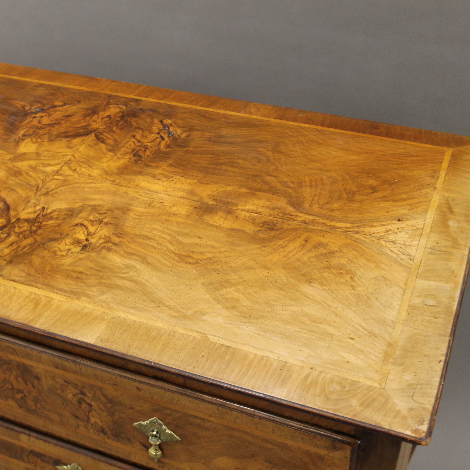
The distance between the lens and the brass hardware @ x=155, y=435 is 119.1cm.
